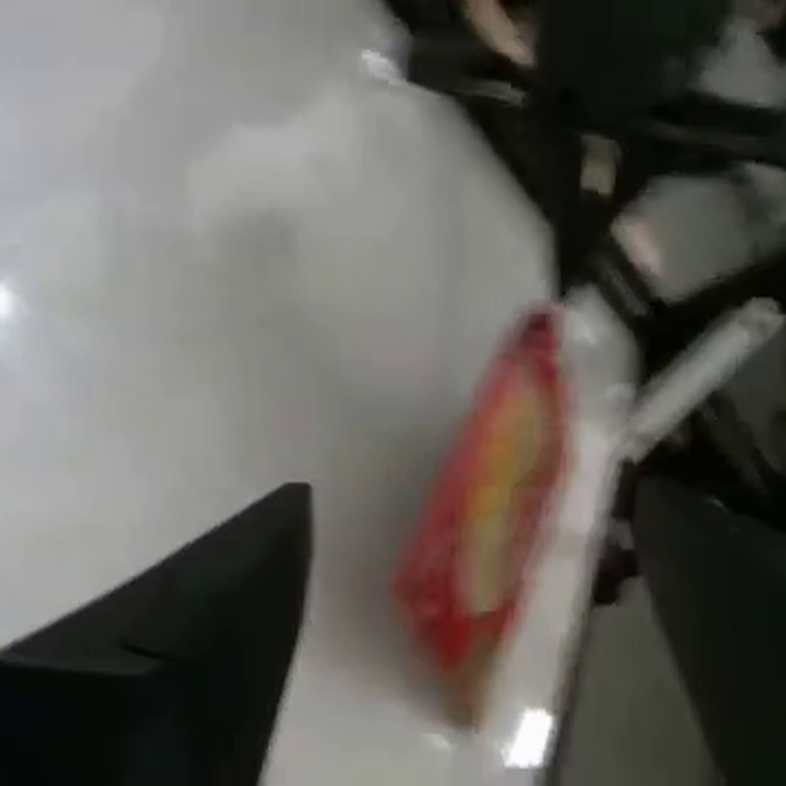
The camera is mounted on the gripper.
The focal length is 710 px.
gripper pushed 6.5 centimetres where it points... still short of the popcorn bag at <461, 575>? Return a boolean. true
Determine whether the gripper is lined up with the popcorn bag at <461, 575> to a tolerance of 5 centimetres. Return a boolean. false
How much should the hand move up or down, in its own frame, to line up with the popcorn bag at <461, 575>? down by 9.5 centimetres
